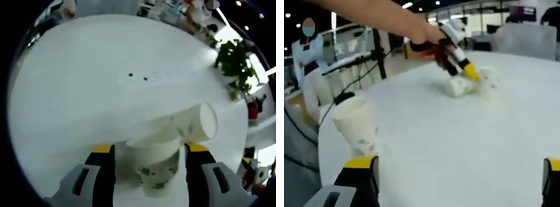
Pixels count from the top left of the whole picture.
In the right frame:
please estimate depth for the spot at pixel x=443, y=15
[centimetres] 561.3
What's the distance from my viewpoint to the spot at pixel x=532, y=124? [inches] 8.8
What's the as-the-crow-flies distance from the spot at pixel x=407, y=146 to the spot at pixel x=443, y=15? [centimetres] 676.0
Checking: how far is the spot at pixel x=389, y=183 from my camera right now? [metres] 0.192
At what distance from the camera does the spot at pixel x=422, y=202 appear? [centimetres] 15.5
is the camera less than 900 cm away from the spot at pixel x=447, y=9 Yep
